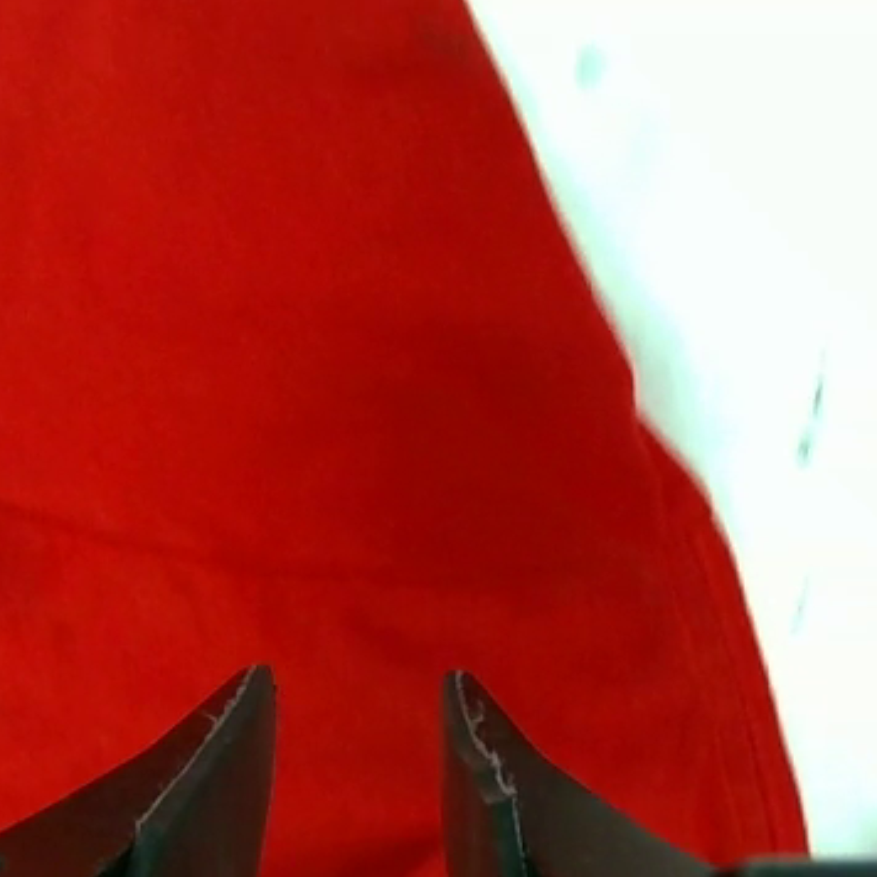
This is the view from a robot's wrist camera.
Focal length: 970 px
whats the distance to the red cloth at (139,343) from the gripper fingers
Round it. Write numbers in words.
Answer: nine centimetres
